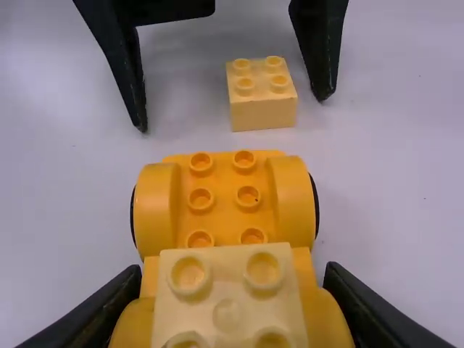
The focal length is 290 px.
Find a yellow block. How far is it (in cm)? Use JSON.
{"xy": [197, 199], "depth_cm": 9.7}
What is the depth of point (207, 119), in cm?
15.3
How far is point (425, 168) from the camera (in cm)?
12.6
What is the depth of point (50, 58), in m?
0.198
